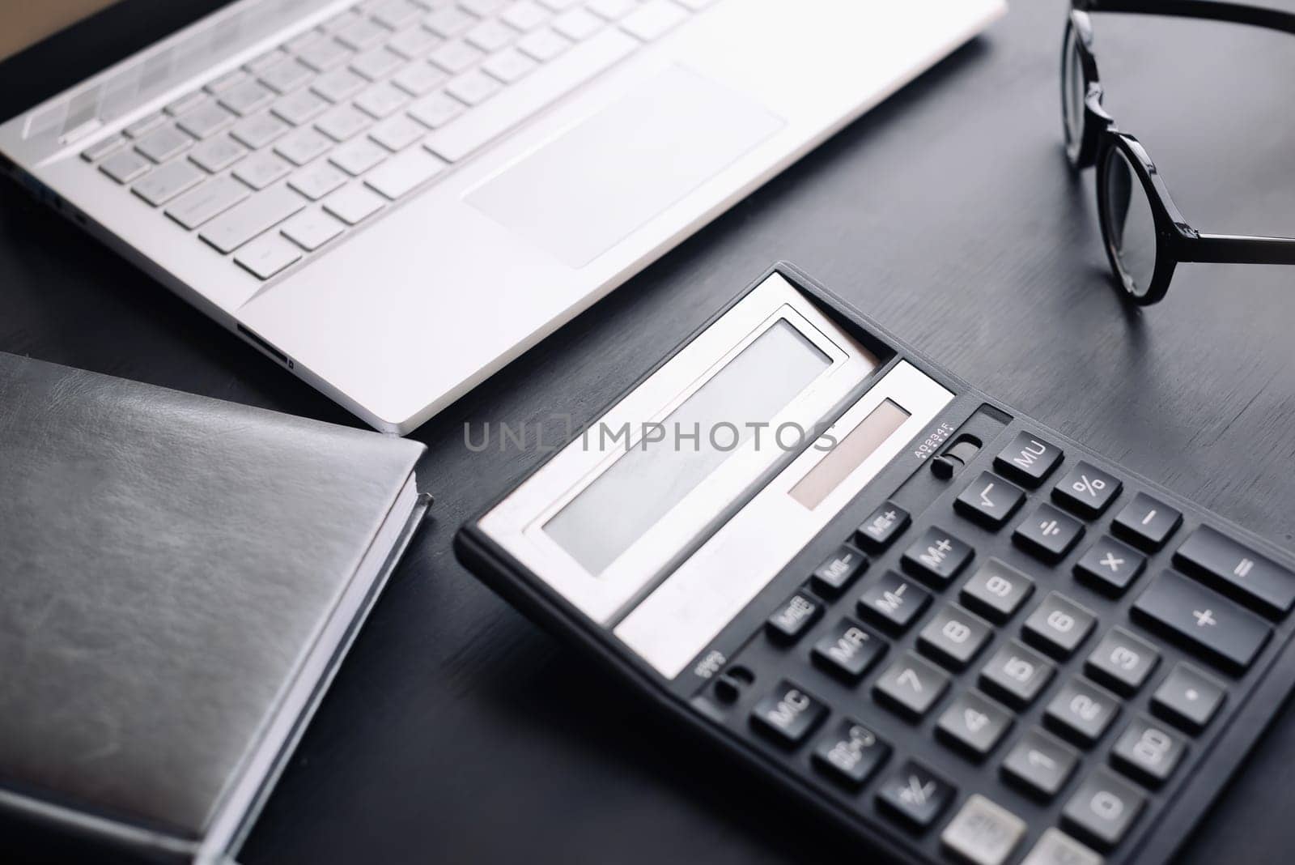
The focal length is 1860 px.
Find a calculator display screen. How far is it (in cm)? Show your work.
Position in the image: (686, 445)
Opposite edges: (567, 551), (808, 339)
Size in pixels = √((808 - 567)² + (551 - 339)²) = 321 px
Physical size ≈ 9.7 cm
Distance = focal length × physical size / size in pixels = 1860 × 9.7 / 321 = 56.2 cm
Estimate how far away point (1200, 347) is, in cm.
61.9
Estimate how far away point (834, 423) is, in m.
0.57
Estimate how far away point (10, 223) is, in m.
0.68
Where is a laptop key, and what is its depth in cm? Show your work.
Position in the image: (252, 218)
Opposite edges: (206, 241), (299, 196)
Size in pixels = √((299 - 206)² + (241 - 196)²) = 103 px
Physical size ≈ 3.6 cm
Distance = focal length × physical size / size in pixels = 1860 × 3.6 / 103 = 65.0 cm
